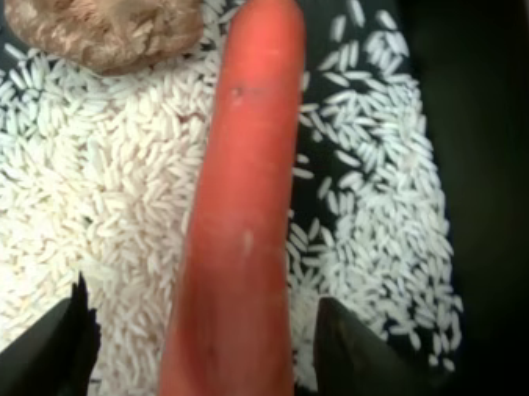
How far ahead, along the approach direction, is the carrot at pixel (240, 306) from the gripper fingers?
About 0.6 cm.
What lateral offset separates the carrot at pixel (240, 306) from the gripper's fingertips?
Right 0.8 cm.
